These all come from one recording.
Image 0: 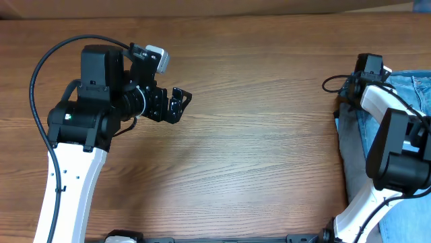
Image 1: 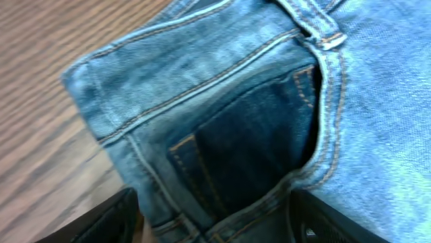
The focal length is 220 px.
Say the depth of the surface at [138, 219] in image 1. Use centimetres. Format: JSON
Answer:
{"value_cm": 9.9}
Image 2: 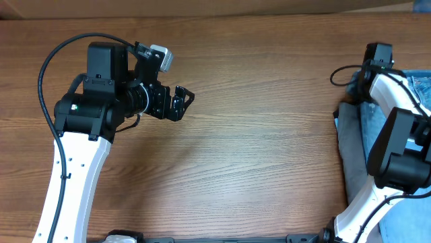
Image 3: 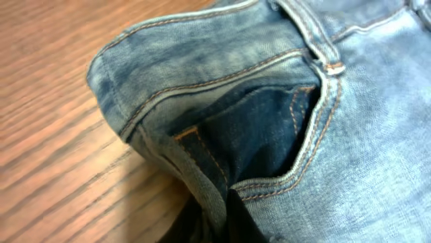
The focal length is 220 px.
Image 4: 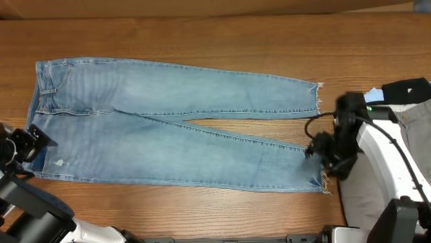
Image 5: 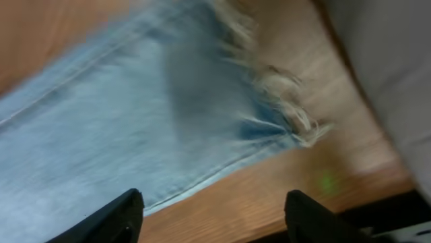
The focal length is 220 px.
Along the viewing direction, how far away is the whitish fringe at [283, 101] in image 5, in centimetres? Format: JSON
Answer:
{"value_cm": 14.4}
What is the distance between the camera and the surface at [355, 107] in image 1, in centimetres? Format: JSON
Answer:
{"value_cm": 10.3}
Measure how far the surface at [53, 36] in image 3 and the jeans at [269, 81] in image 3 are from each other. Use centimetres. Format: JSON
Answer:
{"value_cm": 12.2}
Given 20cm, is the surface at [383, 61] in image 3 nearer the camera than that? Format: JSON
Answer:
{"value": true}
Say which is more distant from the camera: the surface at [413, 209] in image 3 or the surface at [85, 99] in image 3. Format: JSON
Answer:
{"value": "surface at [413, 209] in image 3"}
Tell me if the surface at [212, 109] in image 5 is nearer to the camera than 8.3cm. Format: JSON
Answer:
{"value": false}
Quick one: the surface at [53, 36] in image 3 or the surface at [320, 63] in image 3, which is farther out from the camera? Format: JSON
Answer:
{"value": "surface at [320, 63] in image 3"}
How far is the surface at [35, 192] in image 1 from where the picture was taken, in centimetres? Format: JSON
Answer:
{"value_cm": 10.0}
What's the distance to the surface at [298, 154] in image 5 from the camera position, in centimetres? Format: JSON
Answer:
{"value_cm": 17.2}
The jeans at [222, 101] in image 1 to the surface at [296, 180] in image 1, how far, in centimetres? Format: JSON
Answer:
{"value_cm": 5.0}
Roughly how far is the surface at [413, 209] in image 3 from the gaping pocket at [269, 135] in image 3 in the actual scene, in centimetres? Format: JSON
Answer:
{"value_cm": 10.6}
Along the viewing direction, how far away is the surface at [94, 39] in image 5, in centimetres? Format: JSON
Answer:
{"value_cm": 12.7}
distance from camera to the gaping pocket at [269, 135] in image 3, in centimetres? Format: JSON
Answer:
{"value_cm": 12.7}
